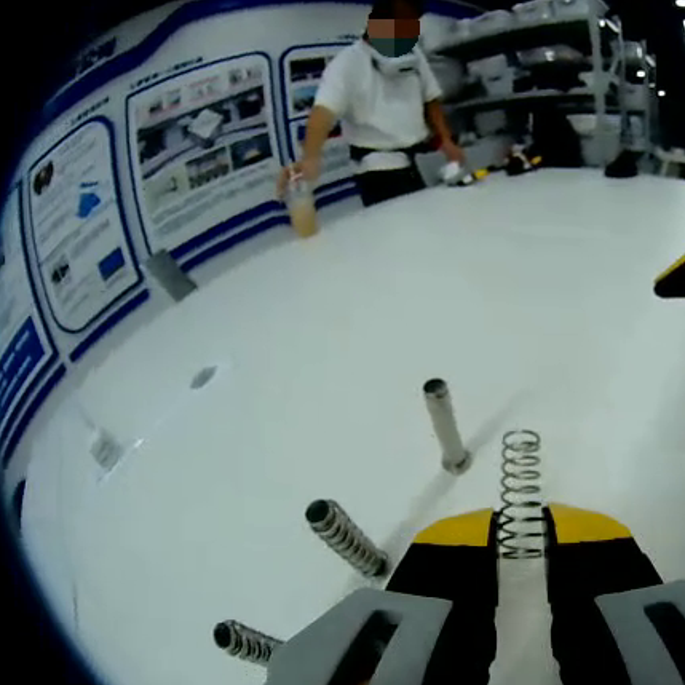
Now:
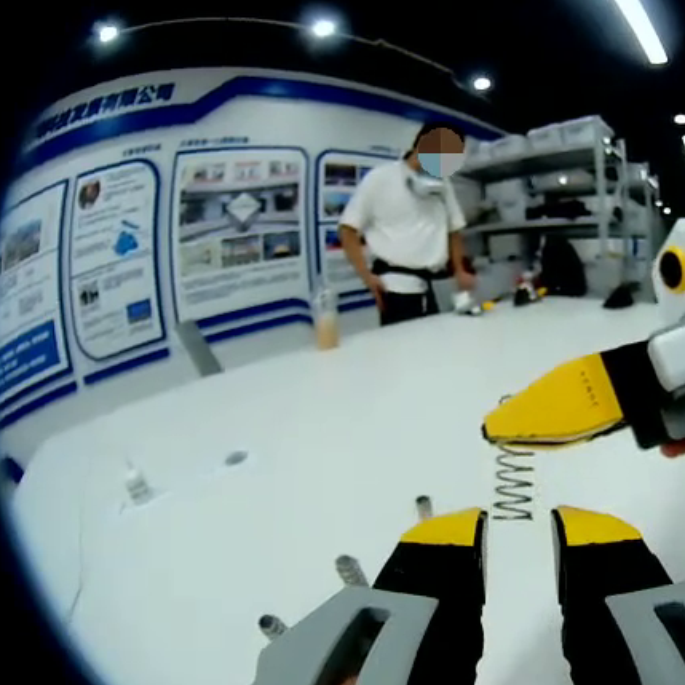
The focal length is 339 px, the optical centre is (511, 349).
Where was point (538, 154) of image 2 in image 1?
[526, 26]
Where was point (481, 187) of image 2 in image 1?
[462, 65]
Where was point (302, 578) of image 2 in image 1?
[289, 529]
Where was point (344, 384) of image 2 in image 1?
[326, 267]
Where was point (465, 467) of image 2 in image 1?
[482, 339]
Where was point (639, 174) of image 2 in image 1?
[635, 52]
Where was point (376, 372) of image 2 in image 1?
[361, 250]
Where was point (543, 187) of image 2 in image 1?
[531, 63]
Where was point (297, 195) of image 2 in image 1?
[263, 98]
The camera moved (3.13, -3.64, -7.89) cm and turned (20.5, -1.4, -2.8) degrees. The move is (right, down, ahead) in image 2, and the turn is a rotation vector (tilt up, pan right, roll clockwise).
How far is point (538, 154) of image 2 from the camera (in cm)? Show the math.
Same point in image 1: (526, 26)
Lens distortion: too large to triangulate
Estimated depth ≈ 218.1 cm
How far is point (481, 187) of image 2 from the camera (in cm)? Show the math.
Same point in image 1: (462, 65)
Lens distortion: too large to triangulate
Estimated depth ≈ 306.7 cm
